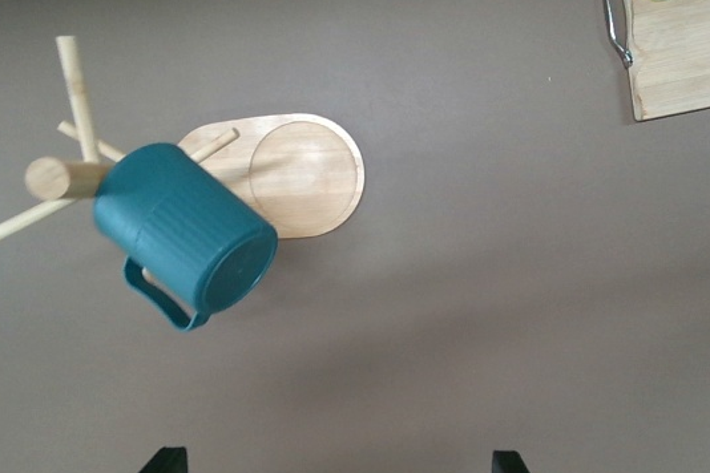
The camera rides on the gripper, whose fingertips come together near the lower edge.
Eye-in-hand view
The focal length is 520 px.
Q: What offset, measured in the gripper's frame, separates the fingertips from the cup at pixel (185, 235)? In centimeters, please. A rough figure will do. Return JSON. Count right and down and forward as positive.
A: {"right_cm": -11, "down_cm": -7, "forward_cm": 16}
Q: distance from camera to the rack at pixel (299, 176)? In centimeters, please. A rough figure will do. Return JSON.
A: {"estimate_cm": 57}
Q: How much lateral travel brings the tool tip in line with the rack at pixel (299, 176)? In centimeters, please. A rough figure will do. Return JSON. Count right as positive.
A: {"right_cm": -7}
